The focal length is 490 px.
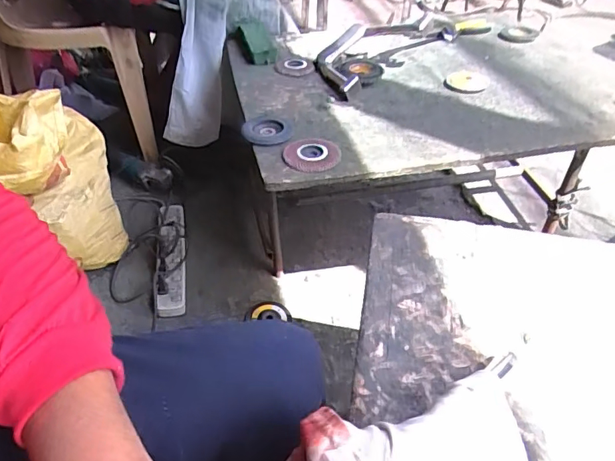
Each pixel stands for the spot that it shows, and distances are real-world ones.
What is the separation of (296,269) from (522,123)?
1.823 ft

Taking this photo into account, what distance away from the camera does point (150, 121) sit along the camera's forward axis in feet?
4.34

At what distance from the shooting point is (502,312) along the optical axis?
0.56 m

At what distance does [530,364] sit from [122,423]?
42.7 cm

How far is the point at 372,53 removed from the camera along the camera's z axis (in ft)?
3.85

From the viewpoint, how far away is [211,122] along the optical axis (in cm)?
128.0

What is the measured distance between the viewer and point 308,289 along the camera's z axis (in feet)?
3.73

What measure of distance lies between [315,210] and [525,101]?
527mm

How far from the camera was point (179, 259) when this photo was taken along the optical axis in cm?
111.3

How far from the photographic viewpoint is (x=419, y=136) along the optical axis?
85.8cm

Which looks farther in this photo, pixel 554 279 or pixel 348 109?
pixel 348 109

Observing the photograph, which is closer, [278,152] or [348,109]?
[278,152]

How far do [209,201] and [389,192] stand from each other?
483 mm

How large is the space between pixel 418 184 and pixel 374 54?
344 millimetres

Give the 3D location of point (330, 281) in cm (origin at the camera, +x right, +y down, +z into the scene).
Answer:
(5.2, 12.0, 114.7)

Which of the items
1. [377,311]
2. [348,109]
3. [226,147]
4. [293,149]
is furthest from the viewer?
[226,147]

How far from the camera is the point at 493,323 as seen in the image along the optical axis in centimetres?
55.0

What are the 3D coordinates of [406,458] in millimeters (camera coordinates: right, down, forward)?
(62, 144, 312)

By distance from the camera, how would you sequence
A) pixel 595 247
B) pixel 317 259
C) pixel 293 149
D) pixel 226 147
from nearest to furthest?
pixel 595 247 → pixel 293 149 → pixel 317 259 → pixel 226 147

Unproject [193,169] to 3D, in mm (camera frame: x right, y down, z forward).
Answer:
(-325, -176, 1375)

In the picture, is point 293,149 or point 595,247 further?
point 293,149

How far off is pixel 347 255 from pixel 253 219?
0.26 meters

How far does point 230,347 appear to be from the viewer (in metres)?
0.38
